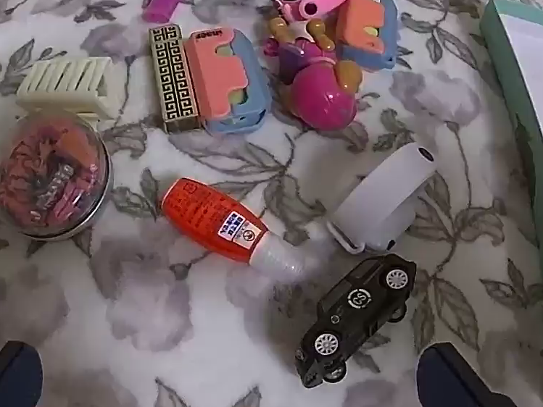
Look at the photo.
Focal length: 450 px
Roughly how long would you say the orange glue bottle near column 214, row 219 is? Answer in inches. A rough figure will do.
3 in.
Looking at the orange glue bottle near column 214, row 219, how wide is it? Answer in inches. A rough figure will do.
1 in.
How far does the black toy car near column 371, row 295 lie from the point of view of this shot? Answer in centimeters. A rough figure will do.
19 cm.
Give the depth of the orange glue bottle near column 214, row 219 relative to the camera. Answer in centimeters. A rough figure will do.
22 cm.
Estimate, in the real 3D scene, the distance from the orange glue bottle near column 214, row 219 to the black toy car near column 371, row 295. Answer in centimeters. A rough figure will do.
8 cm.
